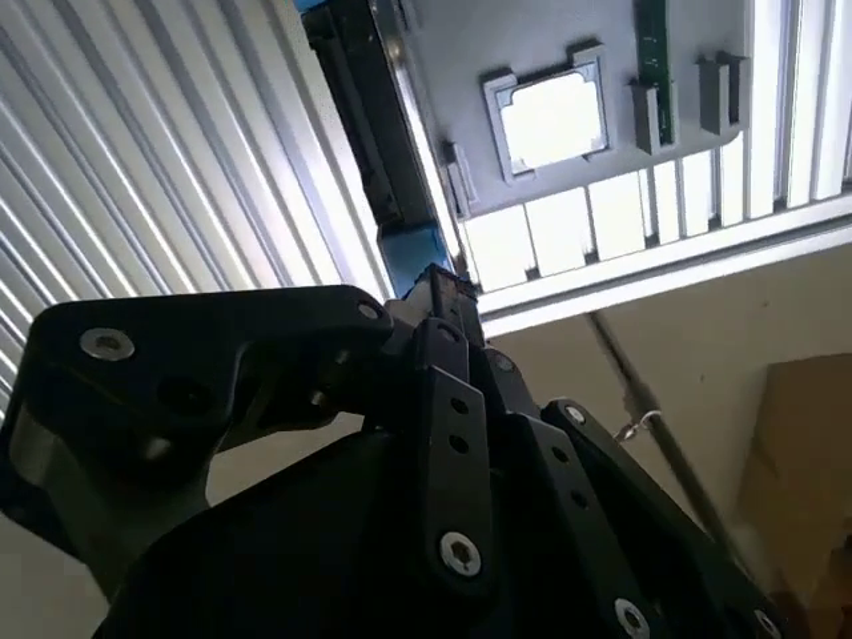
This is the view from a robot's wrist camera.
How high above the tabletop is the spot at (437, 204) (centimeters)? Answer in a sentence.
The spot at (437, 204) is 15.0 cm above the tabletop.
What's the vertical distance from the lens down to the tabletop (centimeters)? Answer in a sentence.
The lens's height over the tabletop is 31.3 cm.
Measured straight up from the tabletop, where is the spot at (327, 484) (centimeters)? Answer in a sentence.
Relative to the tabletop, the height of the spot at (327, 484) is 26.4 cm.
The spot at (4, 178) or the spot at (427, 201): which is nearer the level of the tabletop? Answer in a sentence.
Of the spot at (4, 178) and the spot at (427, 201), the spot at (4, 178) is lower.
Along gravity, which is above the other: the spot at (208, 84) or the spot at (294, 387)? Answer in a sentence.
The one that's higher is the spot at (294, 387).
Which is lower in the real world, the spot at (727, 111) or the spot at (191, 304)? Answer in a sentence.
Of the spot at (727, 111) and the spot at (191, 304), the spot at (727, 111) is lower.
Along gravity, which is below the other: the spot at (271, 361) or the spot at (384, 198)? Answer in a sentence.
The one that's lower is the spot at (384, 198).
